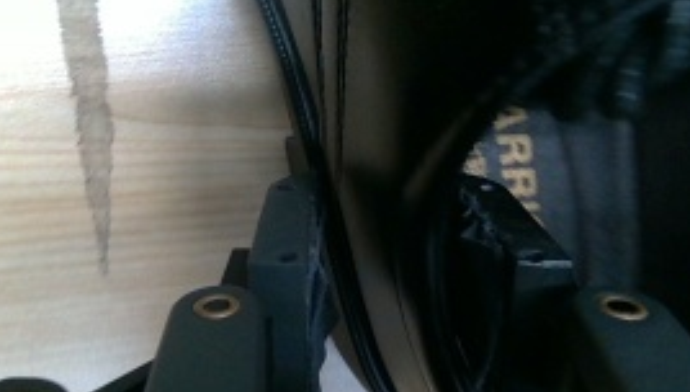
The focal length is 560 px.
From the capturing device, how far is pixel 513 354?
0.083 m

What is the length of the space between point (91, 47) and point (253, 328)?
0.101 metres

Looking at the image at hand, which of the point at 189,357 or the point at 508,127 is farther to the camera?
the point at 508,127

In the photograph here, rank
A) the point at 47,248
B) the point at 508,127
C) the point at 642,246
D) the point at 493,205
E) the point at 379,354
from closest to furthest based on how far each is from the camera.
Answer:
1. the point at 493,205
2. the point at 379,354
3. the point at 47,248
4. the point at 508,127
5. the point at 642,246

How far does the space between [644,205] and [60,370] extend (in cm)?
19.0

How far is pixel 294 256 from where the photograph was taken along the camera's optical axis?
0.080 meters

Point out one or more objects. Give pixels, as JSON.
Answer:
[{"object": "shoe", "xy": [451, 161]}]

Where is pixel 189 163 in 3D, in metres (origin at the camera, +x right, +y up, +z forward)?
(-0.042, 0.009, 0.149)

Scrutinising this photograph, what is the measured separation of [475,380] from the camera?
87 mm

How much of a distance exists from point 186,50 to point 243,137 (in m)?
0.027

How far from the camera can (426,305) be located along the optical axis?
0.278 feet

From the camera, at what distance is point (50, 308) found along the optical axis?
14.7cm

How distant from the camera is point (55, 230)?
144 millimetres

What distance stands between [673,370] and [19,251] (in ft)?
0.478

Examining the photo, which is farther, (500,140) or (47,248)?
(500,140)

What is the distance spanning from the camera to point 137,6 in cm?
13.8

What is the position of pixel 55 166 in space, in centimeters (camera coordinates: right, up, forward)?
(-7.4, 0.8, 14.1)

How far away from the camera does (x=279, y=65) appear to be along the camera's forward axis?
0.487ft
